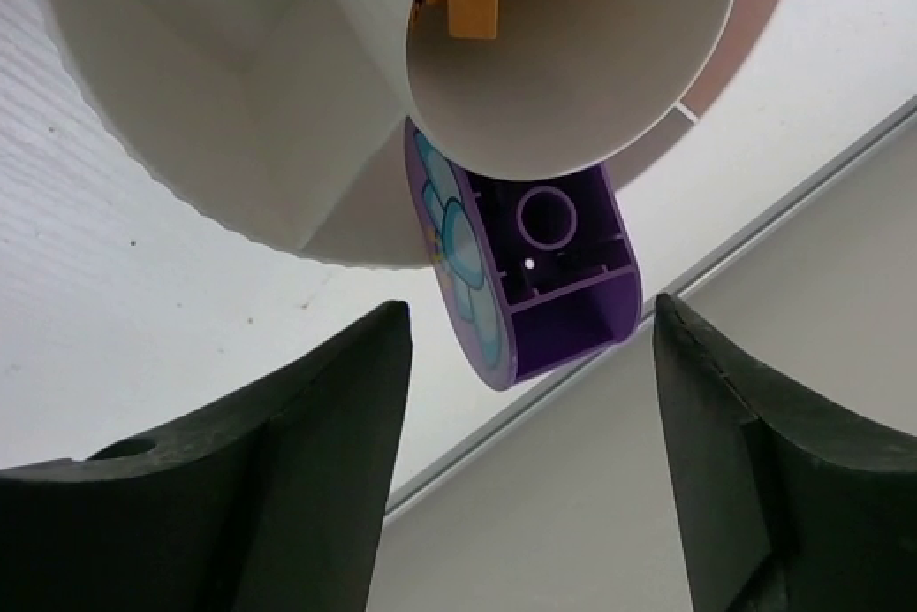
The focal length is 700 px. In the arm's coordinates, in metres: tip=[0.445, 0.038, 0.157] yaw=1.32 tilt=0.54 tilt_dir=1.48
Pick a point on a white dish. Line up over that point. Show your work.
White dish: at (200, 23)
Going straight down, the gripper lands at: (345, 49)
Error right in the image ≈ -0.038 m
Error up in the image ≈ 0.027 m
Image right, in the arm's axes = (cos(yaw), sin(yaw)) = (cos(1.32), sin(1.32)) = (0.248, 0.969)
Image up, in the arm's axes = (-sin(yaw), cos(yaw)) = (-0.969, 0.248)
Move = error right × image right + error up × image up = -0.038 × (0.248, 0.969) + 0.027 × (-0.969, 0.248) = (-0.036, -0.030) m
Goal = tip + move = (0.445, 0.038) + (-0.036, -0.030) = (0.409, 0.008) m
Length of the move = √((-0.036)² + (-0.030)²) = 0.047 m
Already lined up (within 0.02 m)? 0.047 ≥ 0.02, so no
